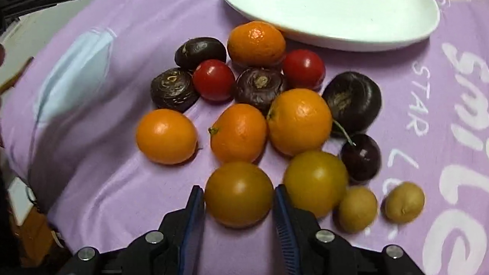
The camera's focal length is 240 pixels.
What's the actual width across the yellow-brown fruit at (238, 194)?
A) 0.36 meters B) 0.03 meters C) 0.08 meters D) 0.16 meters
B

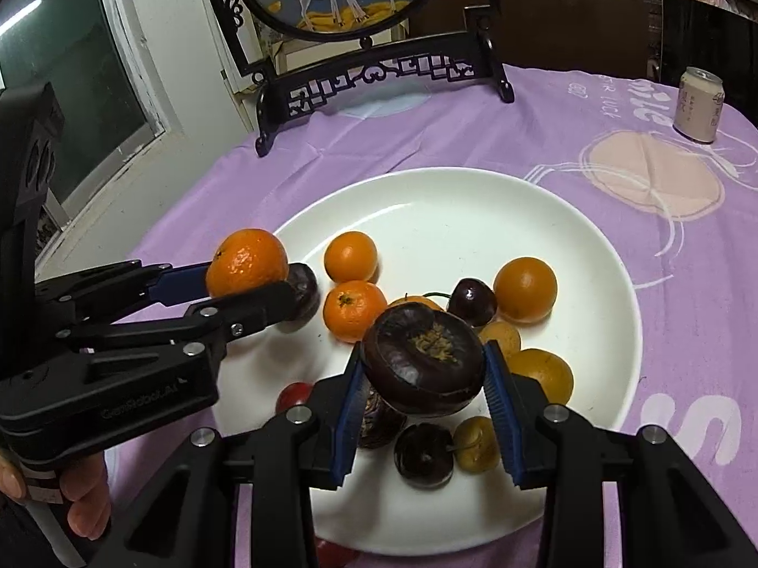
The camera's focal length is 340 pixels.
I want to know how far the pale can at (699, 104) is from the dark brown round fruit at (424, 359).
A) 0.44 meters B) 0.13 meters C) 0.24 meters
A

